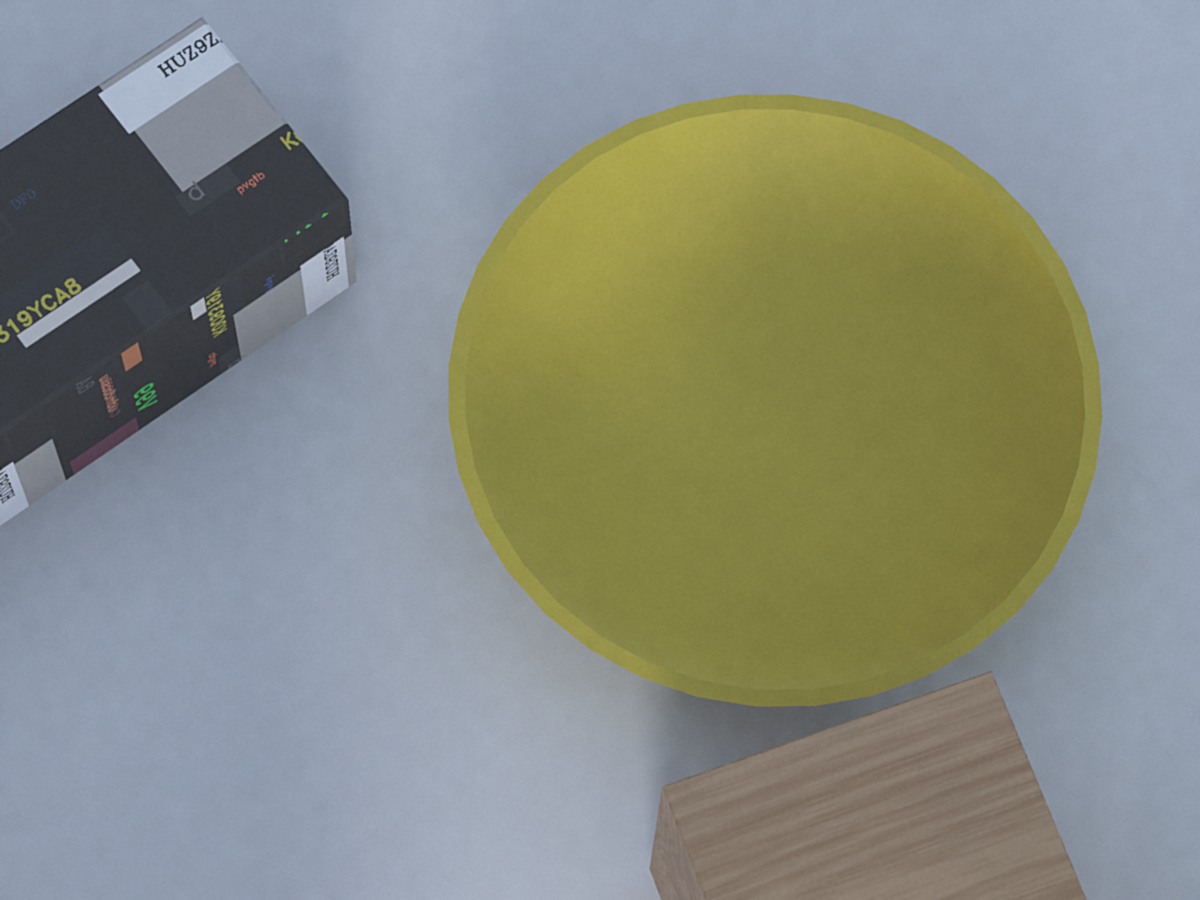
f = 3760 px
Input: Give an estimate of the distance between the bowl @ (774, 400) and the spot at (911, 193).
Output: 4.5 centimetres
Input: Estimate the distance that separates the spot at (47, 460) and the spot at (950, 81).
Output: 18.3 centimetres
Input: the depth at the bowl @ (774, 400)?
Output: 67.7 centimetres
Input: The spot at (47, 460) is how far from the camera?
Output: 65.9 centimetres
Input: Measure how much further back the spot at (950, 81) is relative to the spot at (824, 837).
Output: 10.8 centimetres
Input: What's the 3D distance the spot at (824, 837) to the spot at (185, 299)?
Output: 14.6 centimetres
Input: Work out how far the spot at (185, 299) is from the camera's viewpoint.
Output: 64.4 centimetres
